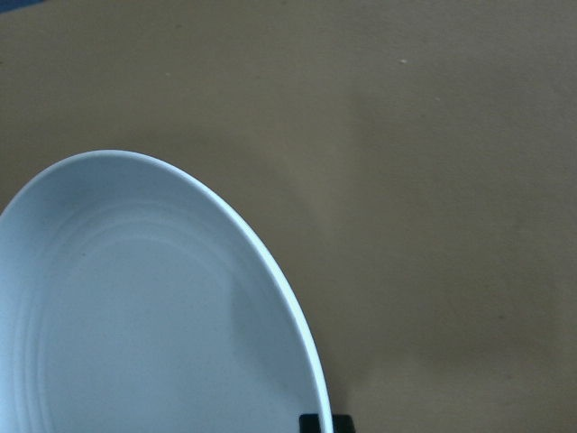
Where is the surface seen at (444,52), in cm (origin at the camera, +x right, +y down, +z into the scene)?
(6.3, -6.6, 16.9)

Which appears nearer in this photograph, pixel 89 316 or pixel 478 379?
pixel 478 379

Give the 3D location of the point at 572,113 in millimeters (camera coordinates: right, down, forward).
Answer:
(106, -38, 155)

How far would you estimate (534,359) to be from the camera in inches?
6.20

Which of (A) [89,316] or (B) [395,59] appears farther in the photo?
(A) [89,316]

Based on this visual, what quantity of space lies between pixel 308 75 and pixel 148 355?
0.148 metres

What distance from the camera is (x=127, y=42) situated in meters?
0.212

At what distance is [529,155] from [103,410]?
22.3cm

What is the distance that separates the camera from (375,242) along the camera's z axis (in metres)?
0.174

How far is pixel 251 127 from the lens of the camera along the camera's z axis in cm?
19.1

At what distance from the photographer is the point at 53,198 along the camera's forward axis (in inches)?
7.82

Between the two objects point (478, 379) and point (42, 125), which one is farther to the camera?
point (42, 125)

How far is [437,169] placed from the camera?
0.552ft

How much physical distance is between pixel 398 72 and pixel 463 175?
0.166 feet

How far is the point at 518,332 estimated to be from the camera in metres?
0.159

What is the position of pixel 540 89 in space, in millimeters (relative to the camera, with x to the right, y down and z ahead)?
(96, -48, 158)

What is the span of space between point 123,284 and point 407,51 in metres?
0.166

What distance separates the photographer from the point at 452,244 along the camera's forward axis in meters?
0.167

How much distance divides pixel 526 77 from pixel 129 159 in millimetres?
167

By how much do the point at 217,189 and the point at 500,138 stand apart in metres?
0.122

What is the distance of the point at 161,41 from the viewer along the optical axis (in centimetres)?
20.6

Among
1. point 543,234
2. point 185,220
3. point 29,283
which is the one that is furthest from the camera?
point 29,283

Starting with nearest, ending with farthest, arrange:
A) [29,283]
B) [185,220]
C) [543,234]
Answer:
[543,234] → [185,220] → [29,283]
